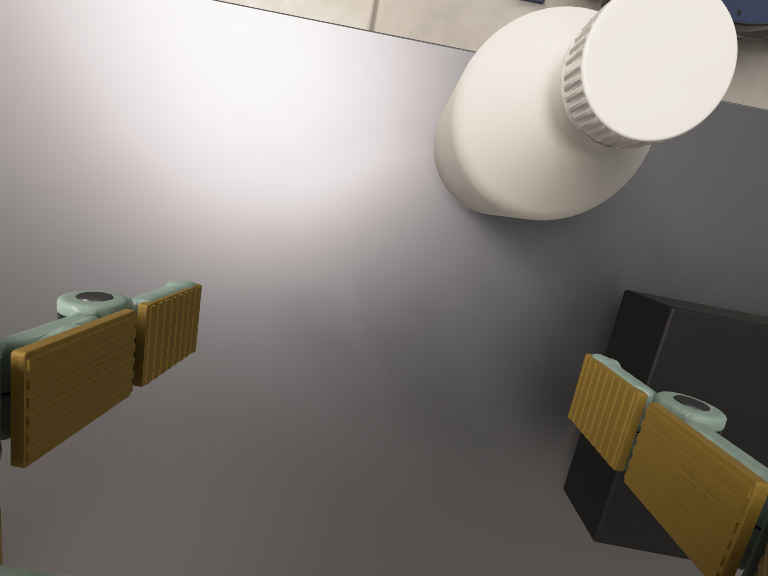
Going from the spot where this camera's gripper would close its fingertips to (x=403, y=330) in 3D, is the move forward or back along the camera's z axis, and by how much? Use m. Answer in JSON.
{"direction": "forward", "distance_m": 0.189}

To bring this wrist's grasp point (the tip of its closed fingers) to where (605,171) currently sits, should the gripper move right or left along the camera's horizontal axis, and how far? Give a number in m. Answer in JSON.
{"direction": "right", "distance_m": 0.103}

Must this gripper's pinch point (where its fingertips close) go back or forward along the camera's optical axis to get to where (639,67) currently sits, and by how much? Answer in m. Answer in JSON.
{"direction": "back", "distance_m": 0.059}

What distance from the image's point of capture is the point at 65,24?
1.131 feet

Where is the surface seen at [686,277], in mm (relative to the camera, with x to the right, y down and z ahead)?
(263, -9, 371)

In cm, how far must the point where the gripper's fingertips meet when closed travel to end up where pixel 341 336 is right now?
19.7

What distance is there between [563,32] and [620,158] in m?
0.06

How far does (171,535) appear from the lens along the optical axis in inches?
17.18

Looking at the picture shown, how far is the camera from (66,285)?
387mm

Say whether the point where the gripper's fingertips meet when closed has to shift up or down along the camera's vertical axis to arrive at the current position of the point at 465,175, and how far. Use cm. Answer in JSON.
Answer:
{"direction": "up", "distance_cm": 9.3}

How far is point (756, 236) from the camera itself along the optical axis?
362 millimetres

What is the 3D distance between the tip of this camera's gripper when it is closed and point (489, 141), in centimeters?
11.5

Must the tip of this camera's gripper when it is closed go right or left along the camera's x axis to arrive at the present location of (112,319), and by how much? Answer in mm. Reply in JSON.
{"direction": "left", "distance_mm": 88}

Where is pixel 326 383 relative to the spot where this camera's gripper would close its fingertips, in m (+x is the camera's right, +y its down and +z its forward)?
(-0.056, 0.060, 0.201)

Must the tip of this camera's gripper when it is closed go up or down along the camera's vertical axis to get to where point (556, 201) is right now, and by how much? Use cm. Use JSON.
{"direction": "up", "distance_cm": 7.4}

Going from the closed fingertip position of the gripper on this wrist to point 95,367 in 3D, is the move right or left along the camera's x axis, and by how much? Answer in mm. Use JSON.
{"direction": "left", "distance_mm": 89}

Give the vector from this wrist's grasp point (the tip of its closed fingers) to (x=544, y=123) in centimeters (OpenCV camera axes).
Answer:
(6.7, -10.1, -1.3)

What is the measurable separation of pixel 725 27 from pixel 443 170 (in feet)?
0.62

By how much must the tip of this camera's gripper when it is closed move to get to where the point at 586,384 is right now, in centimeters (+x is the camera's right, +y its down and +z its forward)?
(8.7, 1.3, -1.0)

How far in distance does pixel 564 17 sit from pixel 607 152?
6.9 cm
